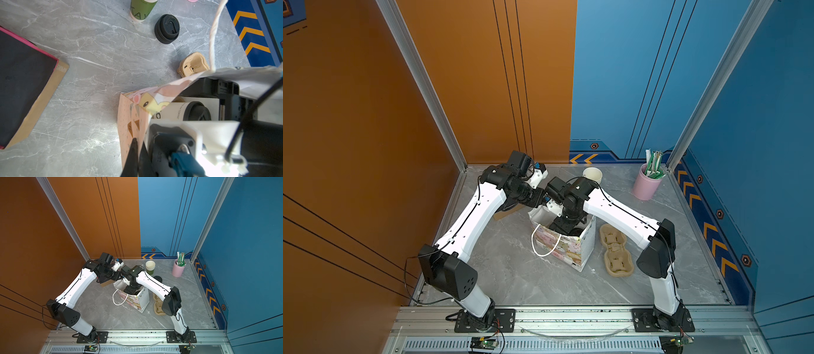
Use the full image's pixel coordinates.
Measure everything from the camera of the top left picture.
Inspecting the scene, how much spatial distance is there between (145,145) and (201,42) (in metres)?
0.491

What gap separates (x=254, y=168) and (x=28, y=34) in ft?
1.567

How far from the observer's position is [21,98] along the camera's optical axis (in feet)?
0.734

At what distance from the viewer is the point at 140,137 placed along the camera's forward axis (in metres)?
0.081

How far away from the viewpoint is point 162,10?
38.1 cm

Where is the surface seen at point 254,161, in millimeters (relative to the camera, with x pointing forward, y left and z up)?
(89, -104, -62)

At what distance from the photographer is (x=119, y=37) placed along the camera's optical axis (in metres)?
0.331

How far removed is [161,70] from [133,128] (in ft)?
0.988

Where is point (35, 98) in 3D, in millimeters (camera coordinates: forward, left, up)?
(231, 240, -24)

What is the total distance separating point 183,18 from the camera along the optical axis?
1.335ft

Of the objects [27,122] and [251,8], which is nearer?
[27,122]

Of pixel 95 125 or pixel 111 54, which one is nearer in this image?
pixel 95 125

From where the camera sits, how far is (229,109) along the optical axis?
10.5 cm

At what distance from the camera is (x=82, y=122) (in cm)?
29.1

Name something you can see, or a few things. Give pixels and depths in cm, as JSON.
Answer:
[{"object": "black napkin", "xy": [23, 77], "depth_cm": 22.6}]

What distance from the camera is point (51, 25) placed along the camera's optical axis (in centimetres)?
28.0

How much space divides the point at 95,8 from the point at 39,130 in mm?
370

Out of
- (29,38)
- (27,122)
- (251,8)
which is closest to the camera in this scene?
(27,122)
